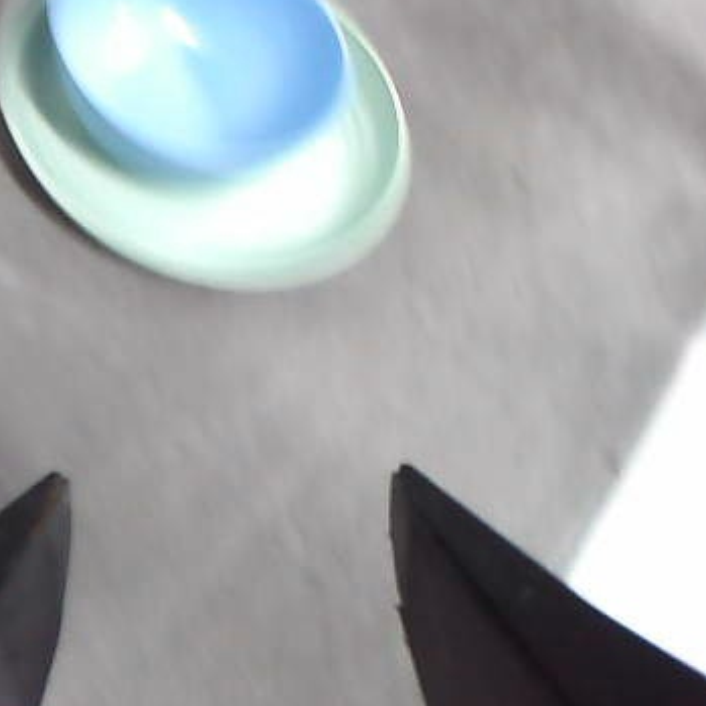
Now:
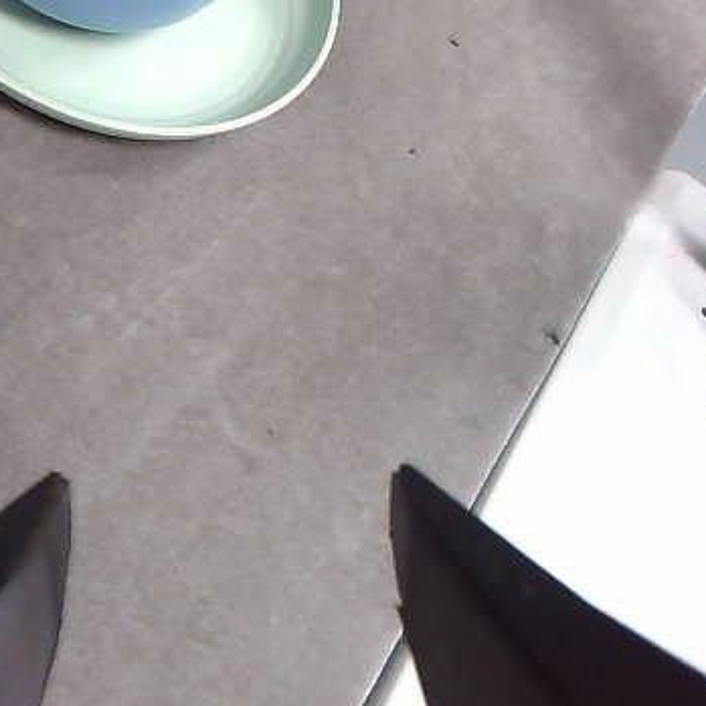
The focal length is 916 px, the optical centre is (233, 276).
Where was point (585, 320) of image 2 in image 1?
[644, 450]
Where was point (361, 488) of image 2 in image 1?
hidden
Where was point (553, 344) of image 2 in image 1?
[610, 473]
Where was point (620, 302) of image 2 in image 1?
[679, 431]
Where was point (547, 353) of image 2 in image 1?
[604, 481]
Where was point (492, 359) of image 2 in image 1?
[551, 488]
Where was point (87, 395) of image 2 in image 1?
[173, 521]
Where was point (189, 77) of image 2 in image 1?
[268, 223]
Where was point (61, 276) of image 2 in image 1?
[152, 410]
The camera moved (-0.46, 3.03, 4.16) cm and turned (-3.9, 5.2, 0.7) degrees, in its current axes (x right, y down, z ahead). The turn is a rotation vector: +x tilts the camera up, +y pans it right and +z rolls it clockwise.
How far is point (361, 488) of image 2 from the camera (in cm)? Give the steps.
Match in image 1: hidden, so can't triangulate
Depth by eye ≈ 34.9 cm
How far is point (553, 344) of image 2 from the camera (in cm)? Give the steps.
Match in image 1: (610, 473)
Lens distortion: small
Corrected for the turn = (610, 473) rotated by (3.9, -5.2, -0.7) degrees = (514, 399)
Shift in y = 399 - 344 = 55 px
Pixels from centre = 399 - 276 = 123 px
Depth = (focal length × move down - pixels from centre × move ahead) / shift = (916 × 3.03 - 123 × 4.16) / 55 = (2775.48 - 511.68) / 55 = 2263.8 / 55 = 41.2 cm
